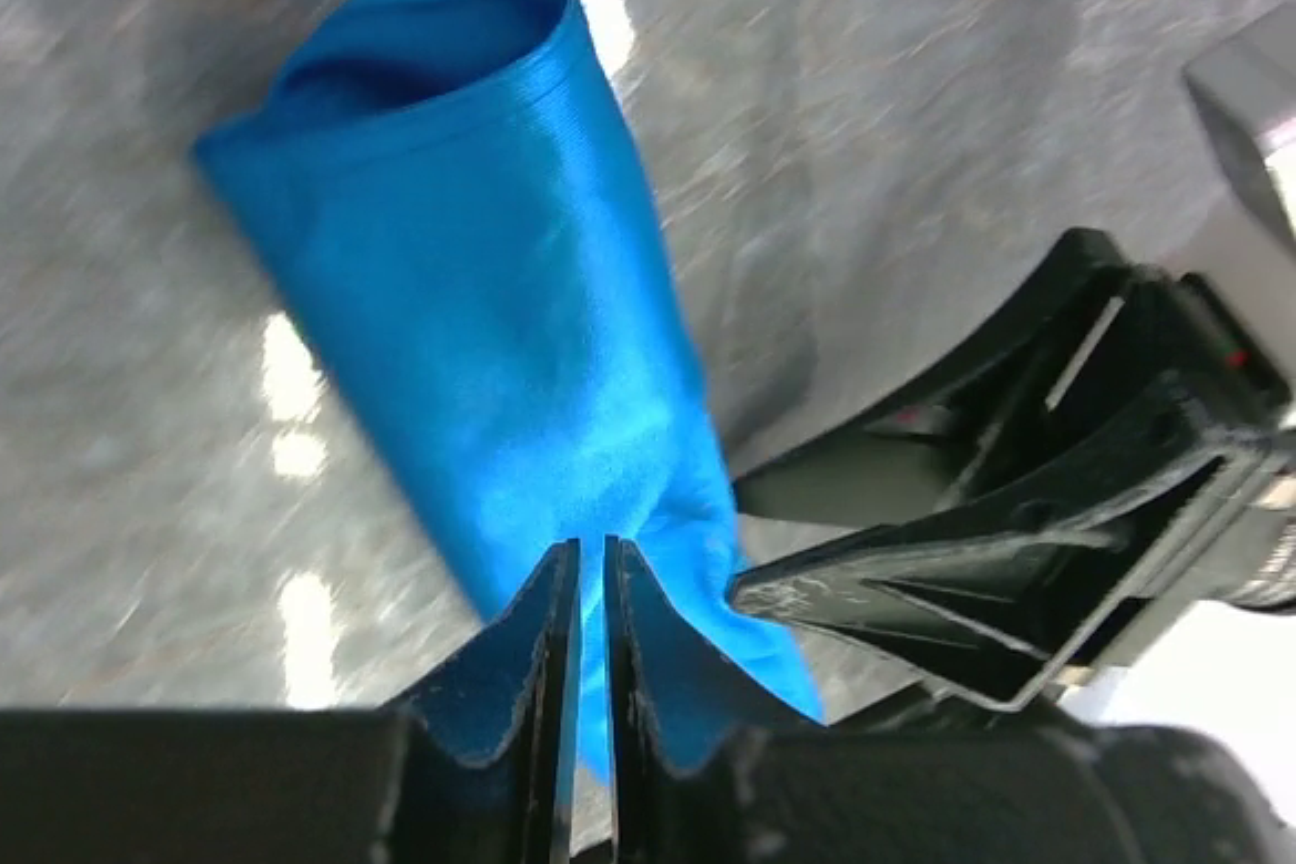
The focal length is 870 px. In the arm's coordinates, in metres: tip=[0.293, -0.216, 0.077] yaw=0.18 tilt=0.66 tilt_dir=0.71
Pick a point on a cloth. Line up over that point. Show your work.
Cloth: pixel (437, 189)
Where the gripper would land: (476, 451)
Error right in the picture ≈ -0.005 m
Error up in the picture ≈ 0.056 m
Picture right, in the arm's axes = (cos(yaw), sin(yaw)) = (cos(0.18), sin(0.18)) = (0.984, 0.179)
Picture up, in the arm's axes = (-sin(yaw), cos(yaw)) = (-0.179, 0.984)
Move = error right * picture right + error up * picture up = -0.005 * (0.984, 0.179) + 0.056 * (-0.179, 0.984) = (-0.015, 0.054) m
Goal = tip + move = (0.293, -0.216) + (-0.015, 0.054) = (0.278, -0.162) m
Length of the move = sqrt((-0.015)^2 + 0.054^2) = 0.056 m
Lined up already (within 0.02 m)? 0.056 >= 0.02, so no
